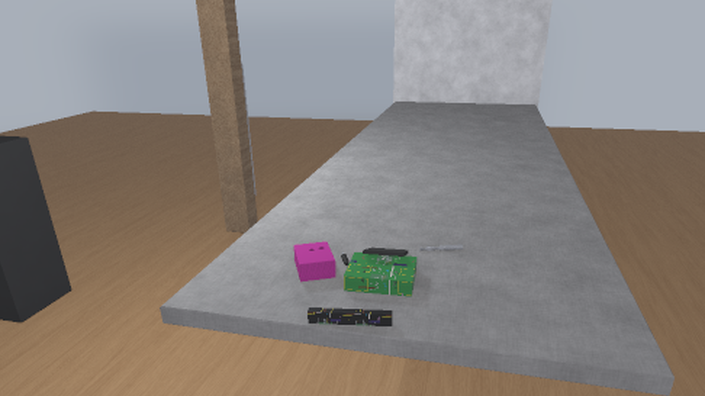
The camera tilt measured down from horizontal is 19 degrees.
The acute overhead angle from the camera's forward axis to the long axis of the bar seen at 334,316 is 84 degrees.
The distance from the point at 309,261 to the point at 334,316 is 0.134 m.
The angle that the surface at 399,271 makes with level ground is 0 degrees.
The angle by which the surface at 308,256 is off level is 1 degree.
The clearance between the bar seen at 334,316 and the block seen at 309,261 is 0.106 m.
